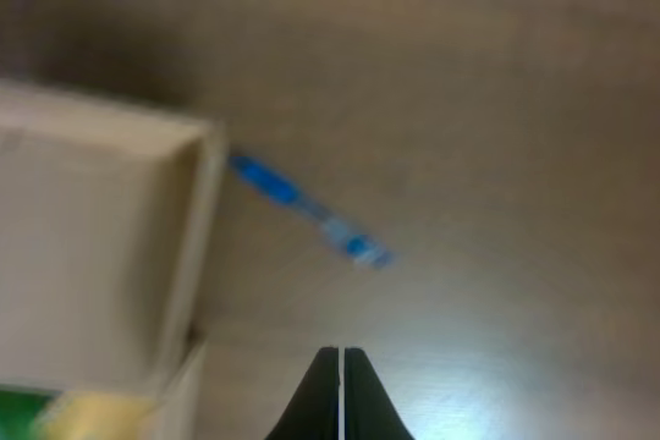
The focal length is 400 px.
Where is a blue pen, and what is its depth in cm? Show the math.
Pixel: (351, 240)
Endpoints: (231, 154), (384, 264)
Apparent size = sqrt((384 - 231)^2 + (264 - 154)^2) = 188 px
Physical size ≈ 14.4 cm
Depth = focal length * physical size / apparent size = 400 * 14.4 / 188 = 30.6 cm
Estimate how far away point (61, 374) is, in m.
0.197
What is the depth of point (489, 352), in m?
0.328
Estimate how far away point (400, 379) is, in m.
0.319
